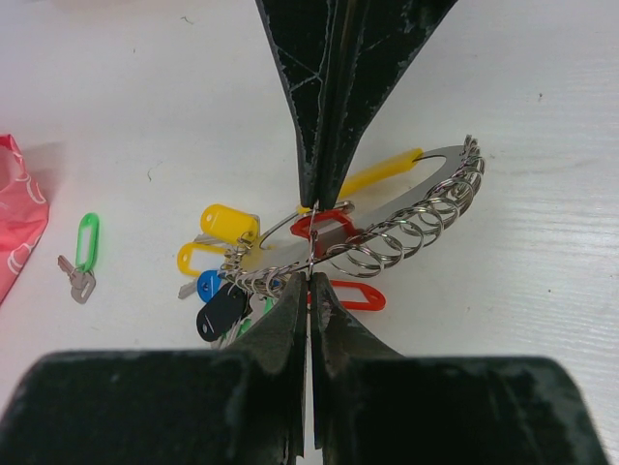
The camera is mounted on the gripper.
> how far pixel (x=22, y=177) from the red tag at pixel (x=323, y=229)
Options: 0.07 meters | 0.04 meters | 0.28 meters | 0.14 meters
0.28 meters
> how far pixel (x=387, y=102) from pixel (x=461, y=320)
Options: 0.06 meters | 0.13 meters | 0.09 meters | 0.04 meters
0.13 meters
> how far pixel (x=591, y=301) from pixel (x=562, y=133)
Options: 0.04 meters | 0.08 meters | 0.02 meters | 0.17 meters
0.08 meters
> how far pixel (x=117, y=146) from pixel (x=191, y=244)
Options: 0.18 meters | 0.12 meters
0.12 meters
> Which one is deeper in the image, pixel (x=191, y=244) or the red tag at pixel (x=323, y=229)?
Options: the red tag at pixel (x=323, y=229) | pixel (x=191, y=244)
pixel (x=191, y=244)
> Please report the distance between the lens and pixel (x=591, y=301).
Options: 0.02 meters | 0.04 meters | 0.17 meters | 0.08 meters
0.17 meters
